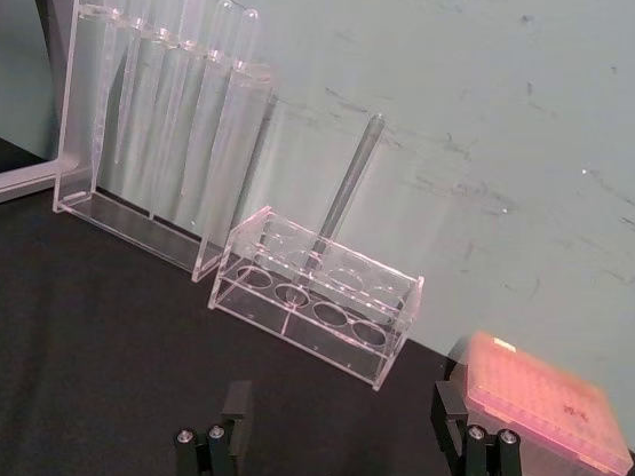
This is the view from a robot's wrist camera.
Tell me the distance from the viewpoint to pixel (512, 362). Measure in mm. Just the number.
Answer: 357
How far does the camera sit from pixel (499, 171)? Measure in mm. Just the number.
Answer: 357
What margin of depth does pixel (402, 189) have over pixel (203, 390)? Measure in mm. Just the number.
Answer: 95
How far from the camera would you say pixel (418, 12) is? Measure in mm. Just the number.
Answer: 340
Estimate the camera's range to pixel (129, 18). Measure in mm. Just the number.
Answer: 354
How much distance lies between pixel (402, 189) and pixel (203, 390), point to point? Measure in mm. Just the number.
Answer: 225
